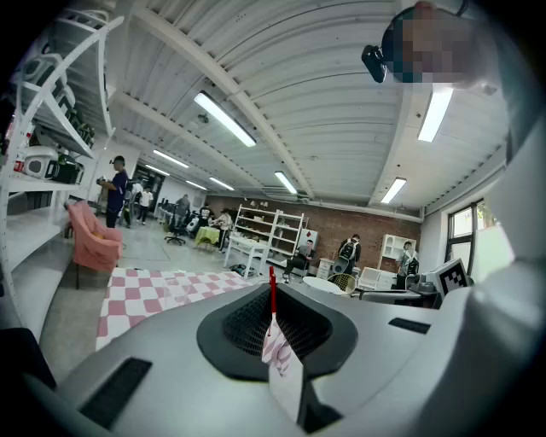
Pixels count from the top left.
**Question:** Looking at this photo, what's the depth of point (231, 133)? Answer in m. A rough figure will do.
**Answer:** 2.38 m.

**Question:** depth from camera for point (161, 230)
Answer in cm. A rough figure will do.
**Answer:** 406 cm.

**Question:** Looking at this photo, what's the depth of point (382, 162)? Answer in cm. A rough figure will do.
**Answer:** 184 cm.

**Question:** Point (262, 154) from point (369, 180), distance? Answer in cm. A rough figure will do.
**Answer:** 265 cm.

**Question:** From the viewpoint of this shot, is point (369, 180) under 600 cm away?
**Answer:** Yes.

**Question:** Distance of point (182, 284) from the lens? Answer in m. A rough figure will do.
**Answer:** 0.56 m.

